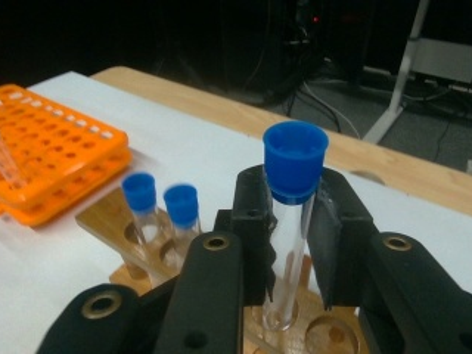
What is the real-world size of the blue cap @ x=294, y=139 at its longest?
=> ~0.019 m
